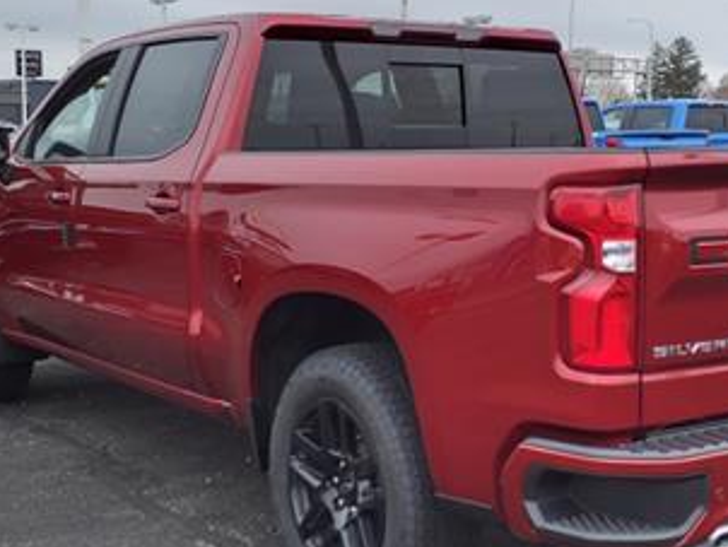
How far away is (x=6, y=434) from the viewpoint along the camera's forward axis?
18.7ft

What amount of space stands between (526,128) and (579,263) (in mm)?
2264

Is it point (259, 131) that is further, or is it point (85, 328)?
point (85, 328)

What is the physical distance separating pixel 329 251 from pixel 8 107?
66.8 metres

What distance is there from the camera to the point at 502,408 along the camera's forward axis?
280cm

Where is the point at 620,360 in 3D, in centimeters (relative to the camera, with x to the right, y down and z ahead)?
(59, 20, 262)

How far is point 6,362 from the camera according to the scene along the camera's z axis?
596 centimetres

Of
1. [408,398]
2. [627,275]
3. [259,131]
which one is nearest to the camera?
[627,275]

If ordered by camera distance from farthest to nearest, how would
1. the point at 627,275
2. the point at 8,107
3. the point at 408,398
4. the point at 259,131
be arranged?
the point at 8,107, the point at 259,131, the point at 408,398, the point at 627,275

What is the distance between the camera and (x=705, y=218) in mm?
2669

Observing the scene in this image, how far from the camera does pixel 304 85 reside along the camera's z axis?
13.8 feet

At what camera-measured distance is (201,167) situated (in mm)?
4029

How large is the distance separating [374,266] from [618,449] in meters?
0.88

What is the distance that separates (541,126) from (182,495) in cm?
214

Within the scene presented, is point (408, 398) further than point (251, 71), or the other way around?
point (251, 71)

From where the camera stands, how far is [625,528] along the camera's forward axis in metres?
2.69

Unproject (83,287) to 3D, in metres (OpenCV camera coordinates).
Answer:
(-1.17, 0.06, 4.85)

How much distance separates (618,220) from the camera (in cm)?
259

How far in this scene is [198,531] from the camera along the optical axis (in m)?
4.32

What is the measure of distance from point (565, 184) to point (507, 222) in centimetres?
19

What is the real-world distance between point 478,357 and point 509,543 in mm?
1512

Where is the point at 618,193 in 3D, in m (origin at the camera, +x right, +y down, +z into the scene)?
(0.58, -0.18, 2.59)
